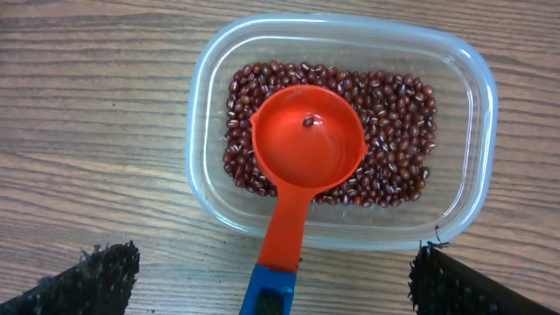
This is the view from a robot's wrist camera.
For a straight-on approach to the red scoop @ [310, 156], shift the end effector 1.9 cm right and 0.0 cm up.
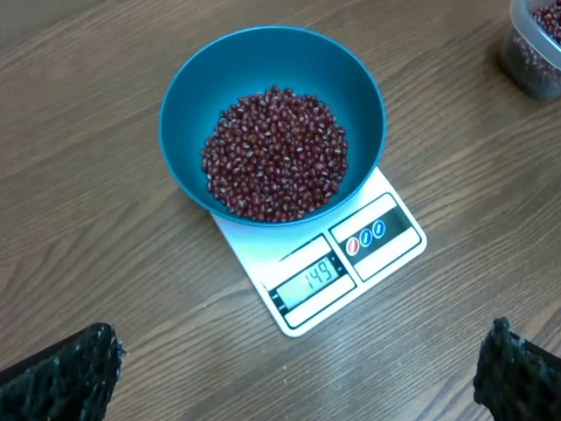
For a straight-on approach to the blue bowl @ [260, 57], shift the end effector 3.9 cm left and 4.7 cm up.
